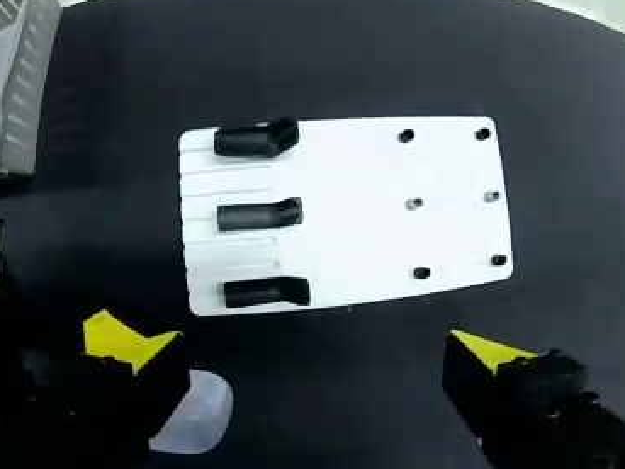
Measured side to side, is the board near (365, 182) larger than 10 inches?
No
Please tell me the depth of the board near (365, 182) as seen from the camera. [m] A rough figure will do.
0.31 metres
